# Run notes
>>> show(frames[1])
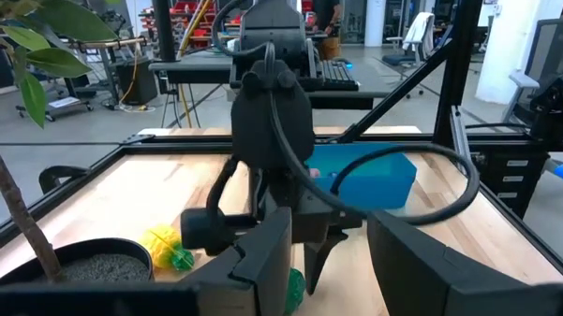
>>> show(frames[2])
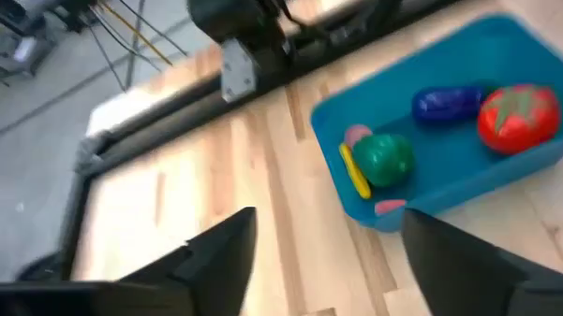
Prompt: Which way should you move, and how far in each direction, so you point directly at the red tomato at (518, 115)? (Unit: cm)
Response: Right by 15.9 cm, up by 1.3 cm

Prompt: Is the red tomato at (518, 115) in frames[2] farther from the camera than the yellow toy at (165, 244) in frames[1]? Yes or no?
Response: No

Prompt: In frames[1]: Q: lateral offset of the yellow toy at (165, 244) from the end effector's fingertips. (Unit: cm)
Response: Left by 20.2 cm

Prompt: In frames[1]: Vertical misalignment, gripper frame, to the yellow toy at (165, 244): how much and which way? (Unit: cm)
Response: Down by 19.0 cm

